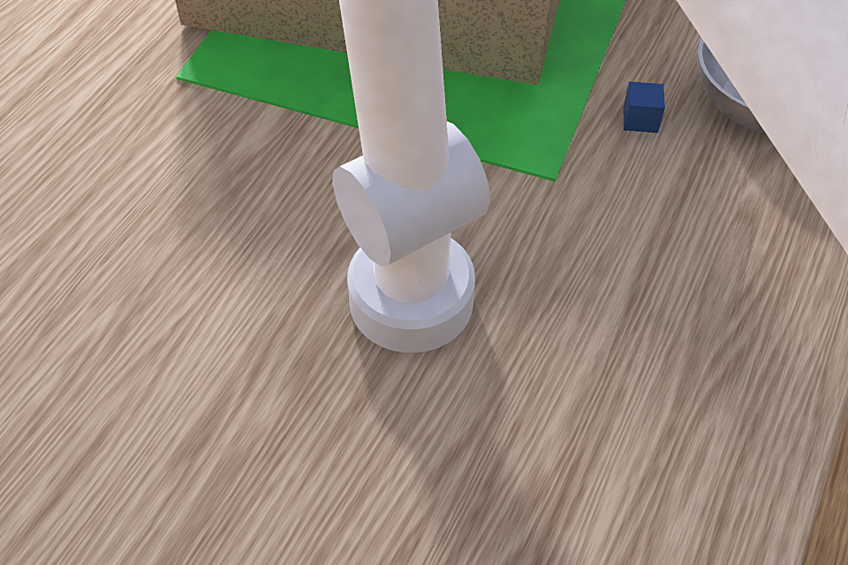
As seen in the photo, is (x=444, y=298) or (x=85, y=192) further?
(x=85, y=192)

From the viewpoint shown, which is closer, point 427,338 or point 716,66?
point 427,338

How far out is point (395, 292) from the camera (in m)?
0.616

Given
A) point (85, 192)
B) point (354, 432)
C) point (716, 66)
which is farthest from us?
point (716, 66)

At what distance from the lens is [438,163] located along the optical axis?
1.766ft

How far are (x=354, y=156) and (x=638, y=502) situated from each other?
32.7 centimetres

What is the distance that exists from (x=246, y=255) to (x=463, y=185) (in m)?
0.200

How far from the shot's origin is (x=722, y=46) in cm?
16.3

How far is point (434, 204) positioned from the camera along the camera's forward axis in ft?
1.796

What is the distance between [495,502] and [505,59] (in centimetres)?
35.8

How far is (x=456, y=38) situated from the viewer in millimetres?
768

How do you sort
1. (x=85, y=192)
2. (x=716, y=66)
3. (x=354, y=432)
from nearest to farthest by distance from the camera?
(x=354, y=432) < (x=85, y=192) < (x=716, y=66)

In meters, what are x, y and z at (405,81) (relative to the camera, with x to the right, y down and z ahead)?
(-0.009, -0.099, 0.491)

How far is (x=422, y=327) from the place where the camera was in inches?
24.21

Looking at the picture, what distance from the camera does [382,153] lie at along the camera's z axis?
1.725 feet

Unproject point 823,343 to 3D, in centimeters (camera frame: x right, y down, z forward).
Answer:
(25.9, 4.0, 64.7)

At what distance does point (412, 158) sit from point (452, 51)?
11.03 inches

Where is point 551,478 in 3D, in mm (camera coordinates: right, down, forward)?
(75, 116, 589)

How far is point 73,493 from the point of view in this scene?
0.582 m

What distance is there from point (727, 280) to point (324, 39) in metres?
0.367

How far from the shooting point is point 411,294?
614mm

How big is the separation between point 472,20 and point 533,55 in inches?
2.13
